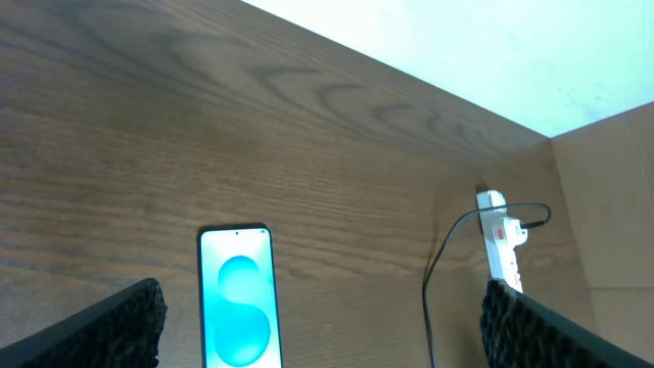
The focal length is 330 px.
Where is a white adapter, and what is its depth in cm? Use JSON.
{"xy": [505, 235], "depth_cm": 56.2}
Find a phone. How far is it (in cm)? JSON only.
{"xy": [239, 317], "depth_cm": 31.6}
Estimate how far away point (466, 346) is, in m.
0.509
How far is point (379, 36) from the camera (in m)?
0.511
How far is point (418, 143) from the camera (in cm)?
57.1
